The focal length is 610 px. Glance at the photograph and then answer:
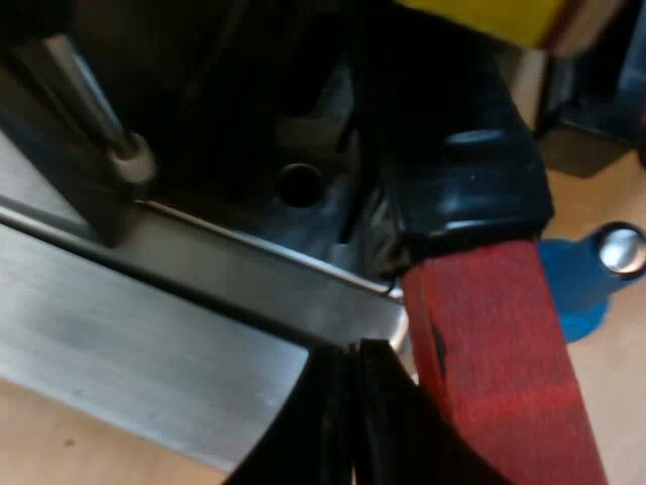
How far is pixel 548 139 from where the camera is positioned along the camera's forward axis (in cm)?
15.4

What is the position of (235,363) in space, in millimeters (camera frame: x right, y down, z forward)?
(-35, 39, 226)

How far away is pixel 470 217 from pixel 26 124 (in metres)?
0.122

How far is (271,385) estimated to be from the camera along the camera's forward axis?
225 millimetres

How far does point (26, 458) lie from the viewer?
25.6 cm

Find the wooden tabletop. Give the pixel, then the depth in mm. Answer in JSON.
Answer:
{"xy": [615, 394], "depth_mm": 287}

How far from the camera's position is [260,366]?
227 mm

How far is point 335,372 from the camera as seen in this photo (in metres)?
0.103

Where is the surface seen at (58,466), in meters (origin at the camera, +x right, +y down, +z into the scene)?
(-0.113, 0.087, 0.256)

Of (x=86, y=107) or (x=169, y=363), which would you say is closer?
(x=86, y=107)

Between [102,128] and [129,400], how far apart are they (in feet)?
0.313

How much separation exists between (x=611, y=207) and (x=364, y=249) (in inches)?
6.13

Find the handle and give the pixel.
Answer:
[465, 182]

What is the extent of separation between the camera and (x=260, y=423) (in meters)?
0.221

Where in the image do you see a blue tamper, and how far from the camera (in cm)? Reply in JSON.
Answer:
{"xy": [575, 288], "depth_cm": 25.3}

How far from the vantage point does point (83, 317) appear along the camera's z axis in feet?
0.742

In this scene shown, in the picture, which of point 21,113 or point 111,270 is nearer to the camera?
point 21,113

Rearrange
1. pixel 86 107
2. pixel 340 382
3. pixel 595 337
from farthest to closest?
1. pixel 595 337
2. pixel 86 107
3. pixel 340 382

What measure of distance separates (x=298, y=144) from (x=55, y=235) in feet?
0.327

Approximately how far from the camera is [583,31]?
67 millimetres
